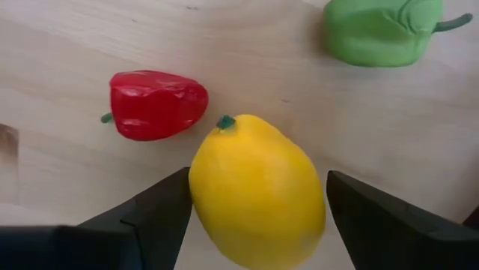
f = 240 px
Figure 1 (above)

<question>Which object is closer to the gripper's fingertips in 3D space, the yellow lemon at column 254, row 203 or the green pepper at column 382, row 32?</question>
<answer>yellow lemon</answer>
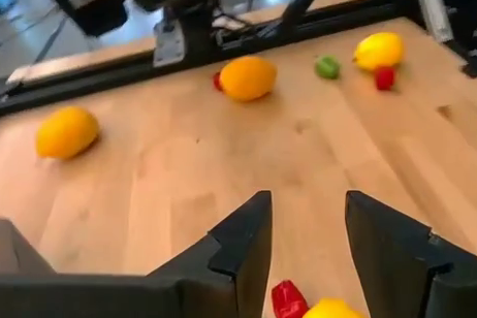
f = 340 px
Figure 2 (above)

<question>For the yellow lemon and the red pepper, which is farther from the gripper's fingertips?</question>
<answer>yellow lemon</answer>
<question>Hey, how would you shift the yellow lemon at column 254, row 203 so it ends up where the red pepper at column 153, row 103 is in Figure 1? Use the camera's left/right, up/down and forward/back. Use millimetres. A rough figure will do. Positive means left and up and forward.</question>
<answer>[35, 32, 10]</answer>
